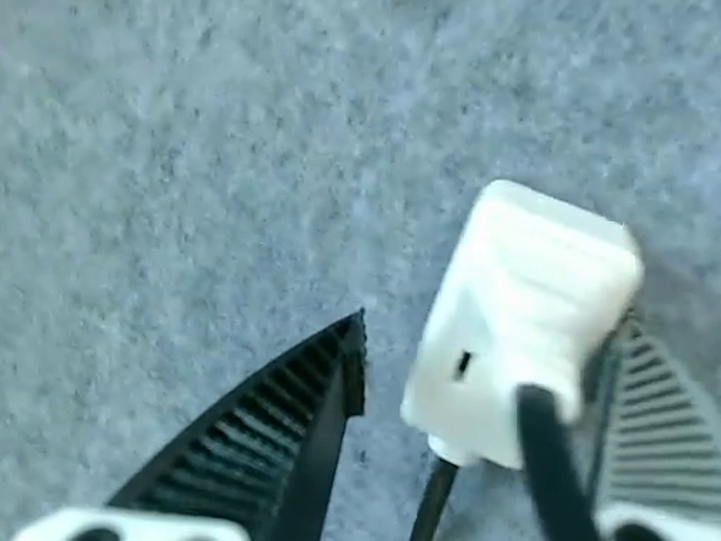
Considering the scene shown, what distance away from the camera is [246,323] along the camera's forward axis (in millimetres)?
203

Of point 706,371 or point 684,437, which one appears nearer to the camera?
point 684,437

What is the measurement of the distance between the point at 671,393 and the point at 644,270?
0.040 meters

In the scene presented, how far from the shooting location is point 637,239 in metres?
0.132

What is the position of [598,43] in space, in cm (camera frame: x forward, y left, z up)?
(12.7, -4.8, 4.6)

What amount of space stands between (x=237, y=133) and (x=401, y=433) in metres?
0.097

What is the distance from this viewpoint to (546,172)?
0.457 ft

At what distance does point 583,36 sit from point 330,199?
76 mm

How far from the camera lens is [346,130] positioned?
6.54 inches

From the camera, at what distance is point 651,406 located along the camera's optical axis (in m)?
0.096

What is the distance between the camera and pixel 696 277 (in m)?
0.127

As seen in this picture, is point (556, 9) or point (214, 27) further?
point (214, 27)

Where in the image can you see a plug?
[523, 303]

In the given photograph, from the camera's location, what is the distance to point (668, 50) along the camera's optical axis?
0.394 feet

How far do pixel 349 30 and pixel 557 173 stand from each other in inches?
2.48

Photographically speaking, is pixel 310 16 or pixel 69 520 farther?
pixel 310 16

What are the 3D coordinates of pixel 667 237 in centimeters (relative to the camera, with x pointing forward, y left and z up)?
(12.8, -6.2, 0.7)

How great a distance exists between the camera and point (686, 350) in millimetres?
132
